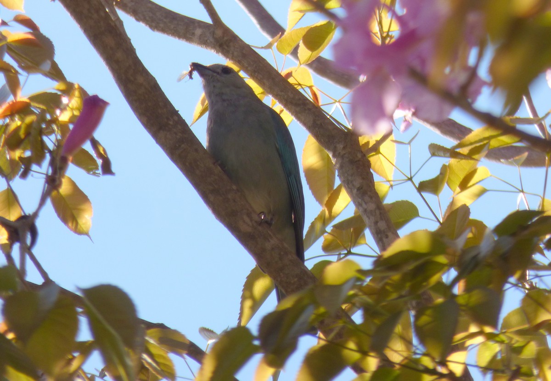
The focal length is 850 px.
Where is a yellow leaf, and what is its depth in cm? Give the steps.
Pixel: (317, 170)
Opposite edges: (310, 135), (324, 201)
Apparent size = √((324 - 310)² + (201 - 135)²) = 67 px
True size ≈ 3.8 cm
Distance = focal length × true size / apparent size = 850 × 3.8 / 67 = 48.2 cm
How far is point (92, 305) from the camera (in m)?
0.293
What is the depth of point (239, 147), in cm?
62.0
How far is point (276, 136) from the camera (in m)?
0.645
